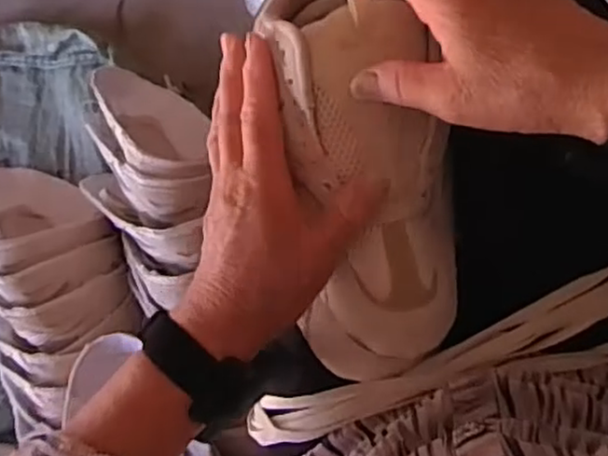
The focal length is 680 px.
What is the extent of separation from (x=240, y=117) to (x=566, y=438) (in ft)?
0.786

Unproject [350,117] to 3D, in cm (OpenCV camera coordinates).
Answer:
(2.4, -5.7, 35.4)

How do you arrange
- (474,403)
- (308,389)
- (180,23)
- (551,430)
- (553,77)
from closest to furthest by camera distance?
1. (553,77)
2. (551,430)
3. (474,403)
4. (308,389)
5. (180,23)

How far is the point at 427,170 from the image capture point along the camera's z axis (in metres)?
0.380

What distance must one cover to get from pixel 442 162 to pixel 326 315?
0.115m

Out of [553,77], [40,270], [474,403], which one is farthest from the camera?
[40,270]

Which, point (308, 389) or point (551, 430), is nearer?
point (551, 430)

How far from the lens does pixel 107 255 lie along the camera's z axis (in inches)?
31.63

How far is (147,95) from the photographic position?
0.858 meters

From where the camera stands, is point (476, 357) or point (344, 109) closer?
point (344, 109)

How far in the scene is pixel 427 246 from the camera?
38.5cm

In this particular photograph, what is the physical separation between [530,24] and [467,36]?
0.088 ft

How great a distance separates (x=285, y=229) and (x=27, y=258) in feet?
1.666

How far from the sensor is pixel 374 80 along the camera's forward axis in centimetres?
33.8

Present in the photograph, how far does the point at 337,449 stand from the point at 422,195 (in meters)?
0.163

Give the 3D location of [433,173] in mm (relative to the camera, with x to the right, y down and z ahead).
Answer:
(74, -31, 385)

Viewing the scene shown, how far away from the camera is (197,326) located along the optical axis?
1.142 feet

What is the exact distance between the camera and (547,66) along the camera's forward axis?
0.283 m

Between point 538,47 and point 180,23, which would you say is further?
point 180,23

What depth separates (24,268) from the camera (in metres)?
0.769

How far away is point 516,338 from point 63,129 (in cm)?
70.7

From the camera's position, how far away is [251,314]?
348 mm

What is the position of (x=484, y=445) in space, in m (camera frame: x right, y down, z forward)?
(0.092, 0.110, 0.341)
